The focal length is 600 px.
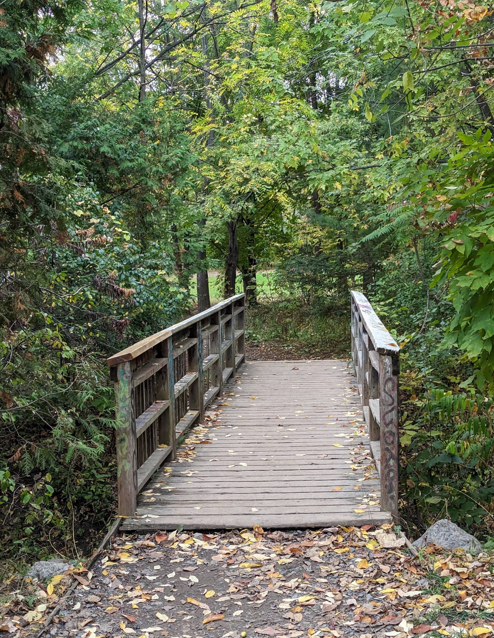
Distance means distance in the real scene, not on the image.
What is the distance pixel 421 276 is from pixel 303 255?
224 inches

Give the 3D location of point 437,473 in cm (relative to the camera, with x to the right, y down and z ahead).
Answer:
(207, 168, 654)

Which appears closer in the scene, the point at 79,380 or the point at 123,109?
the point at 79,380

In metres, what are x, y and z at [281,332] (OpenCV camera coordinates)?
(0.98, 0.38, 17.31)

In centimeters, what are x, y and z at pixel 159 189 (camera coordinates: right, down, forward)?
(-144, -214, 993)

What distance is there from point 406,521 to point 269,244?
15.3 metres

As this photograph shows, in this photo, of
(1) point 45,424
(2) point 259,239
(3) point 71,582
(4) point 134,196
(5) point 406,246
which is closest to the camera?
(3) point 71,582

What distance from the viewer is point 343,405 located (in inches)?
318

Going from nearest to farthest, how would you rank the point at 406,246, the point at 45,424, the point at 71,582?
1. the point at 71,582
2. the point at 45,424
3. the point at 406,246

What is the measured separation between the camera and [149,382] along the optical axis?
6039 mm

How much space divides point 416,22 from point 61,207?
361 cm

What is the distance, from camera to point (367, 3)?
569 cm

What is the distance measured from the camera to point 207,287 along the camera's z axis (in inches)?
778

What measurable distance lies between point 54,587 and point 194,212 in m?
12.3

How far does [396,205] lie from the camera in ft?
29.6

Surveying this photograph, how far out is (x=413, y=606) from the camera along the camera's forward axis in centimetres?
325

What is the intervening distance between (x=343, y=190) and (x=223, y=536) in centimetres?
779

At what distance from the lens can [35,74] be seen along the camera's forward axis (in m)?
3.97

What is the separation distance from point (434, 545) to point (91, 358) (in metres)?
3.85

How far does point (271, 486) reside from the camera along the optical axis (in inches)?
202

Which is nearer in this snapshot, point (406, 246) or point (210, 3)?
point (406, 246)

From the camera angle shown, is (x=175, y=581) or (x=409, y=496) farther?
(x=409, y=496)

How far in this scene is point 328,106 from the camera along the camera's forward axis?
17.9 meters
